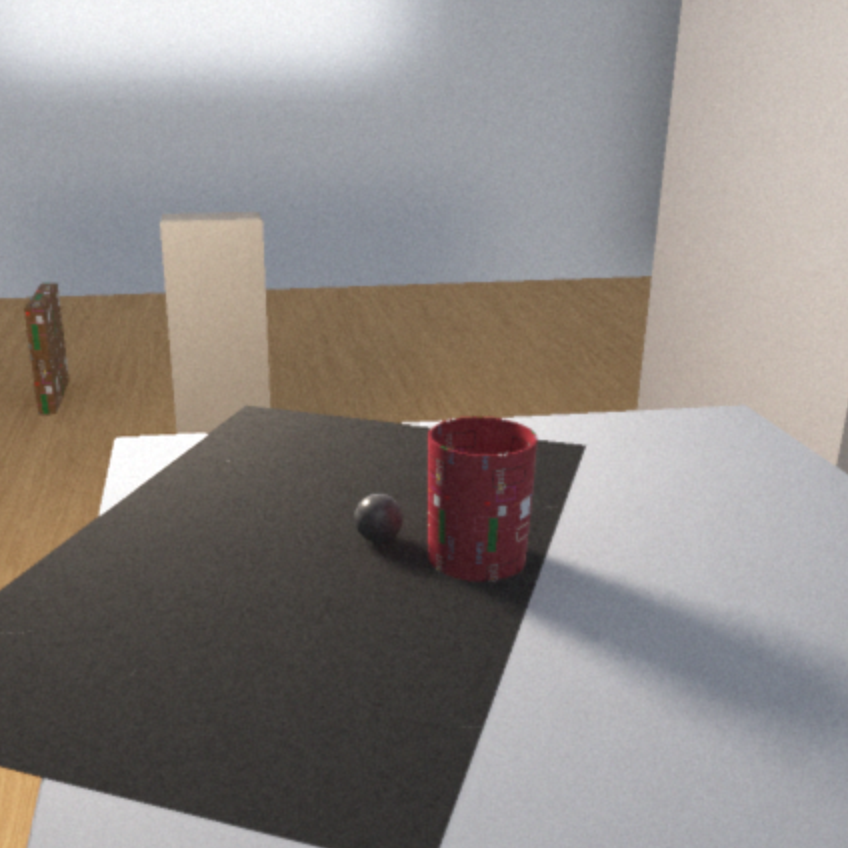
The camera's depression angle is 21 deg.
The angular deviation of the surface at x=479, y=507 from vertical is 1 deg.
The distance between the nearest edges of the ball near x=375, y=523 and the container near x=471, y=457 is 2.6 cm.
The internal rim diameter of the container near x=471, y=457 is 8.4 cm.
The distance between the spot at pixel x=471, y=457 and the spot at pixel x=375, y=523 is 12.4 cm.
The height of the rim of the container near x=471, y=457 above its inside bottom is 11.0 cm.
